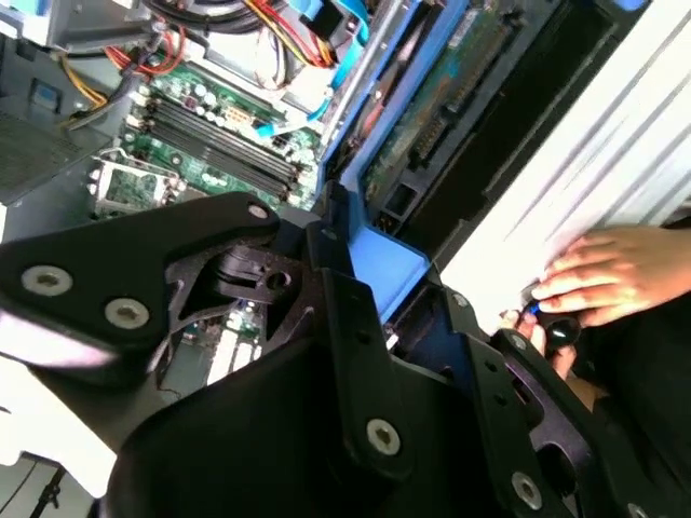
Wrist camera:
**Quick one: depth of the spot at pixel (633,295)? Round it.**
43 cm

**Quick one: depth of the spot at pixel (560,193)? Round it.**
43 cm

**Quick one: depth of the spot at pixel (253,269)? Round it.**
10 cm

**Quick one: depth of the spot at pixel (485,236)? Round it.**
46 cm

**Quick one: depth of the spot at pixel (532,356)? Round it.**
12 cm

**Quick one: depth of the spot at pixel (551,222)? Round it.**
45 cm

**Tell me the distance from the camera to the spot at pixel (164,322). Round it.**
7 cm

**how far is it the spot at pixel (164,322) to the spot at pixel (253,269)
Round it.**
4 cm

